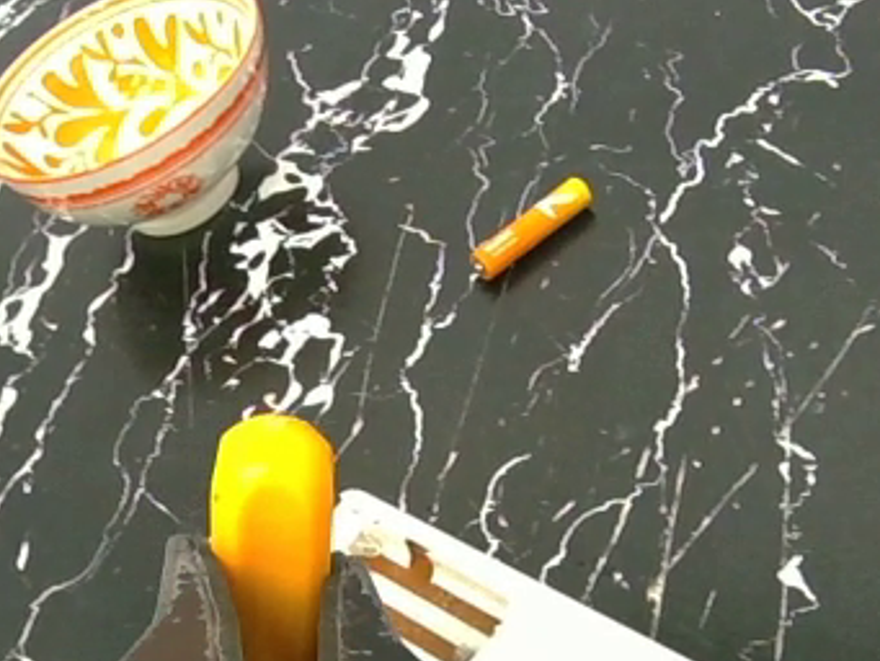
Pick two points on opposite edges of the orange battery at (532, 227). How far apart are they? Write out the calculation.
Physical span ≈ 4.4 cm
Edges: (478, 269), (587, 186)
Apparent span = sqrt((587 - 478)^2 + (269 - 186)^2) = 137 px
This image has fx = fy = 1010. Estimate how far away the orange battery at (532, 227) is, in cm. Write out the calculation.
Distance from the camera = focal length * physical span / apparent span = 1010 * 4.4 / 137 = 32.4 cm
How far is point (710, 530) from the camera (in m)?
0.249
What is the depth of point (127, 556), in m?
0.310
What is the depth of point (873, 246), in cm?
27.9
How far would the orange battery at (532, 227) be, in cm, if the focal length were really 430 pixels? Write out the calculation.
Distance from the camera = focal length * physical span / apparent span = 430 * 4.4 / 137 = 13.8 cm
